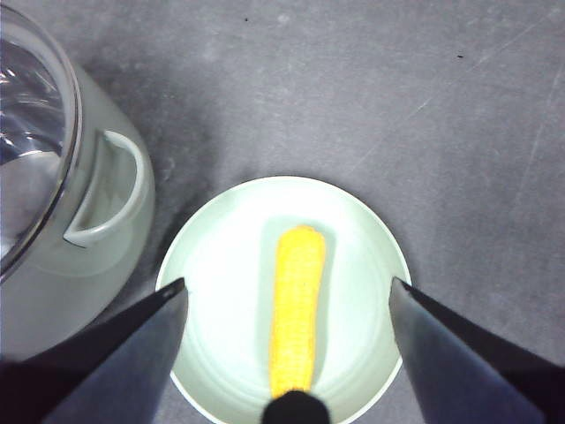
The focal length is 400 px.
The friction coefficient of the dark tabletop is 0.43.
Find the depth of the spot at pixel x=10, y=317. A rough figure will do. 231 mm
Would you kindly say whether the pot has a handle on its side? Yes, it does
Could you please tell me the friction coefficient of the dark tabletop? The friction coefficient of the dark tabletop is 0.43.
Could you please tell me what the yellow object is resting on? A pale green plate
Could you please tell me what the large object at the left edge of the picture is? A pot with a clear lid
